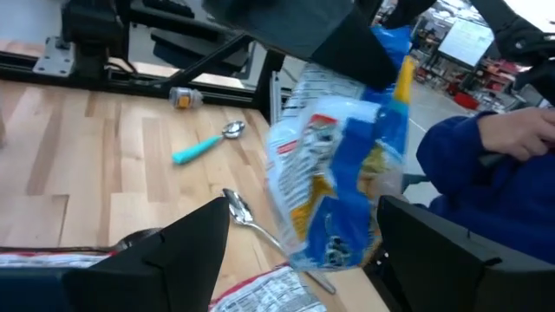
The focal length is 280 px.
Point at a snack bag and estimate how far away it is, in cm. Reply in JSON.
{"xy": [336, 142], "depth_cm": 11.5}
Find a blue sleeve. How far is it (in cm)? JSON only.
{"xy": [449, 152], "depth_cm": 47.0}
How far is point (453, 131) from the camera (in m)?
0.47
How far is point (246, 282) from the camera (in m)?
0.29
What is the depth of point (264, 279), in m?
0.29
